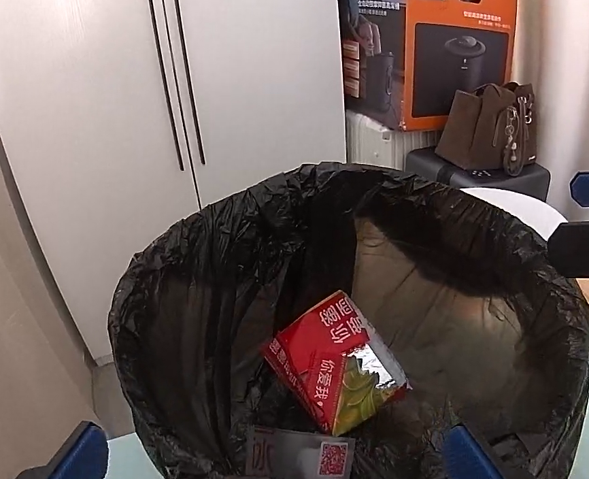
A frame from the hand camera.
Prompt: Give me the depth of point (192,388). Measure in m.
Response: Around 0.256 meters.

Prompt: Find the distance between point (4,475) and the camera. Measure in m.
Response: Somewhere near 0.444 meters.

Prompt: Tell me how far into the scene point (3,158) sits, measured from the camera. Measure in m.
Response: Depth: 0.933 meters.

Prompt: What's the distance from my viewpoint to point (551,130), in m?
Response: Somewhere near 1.035 meters.

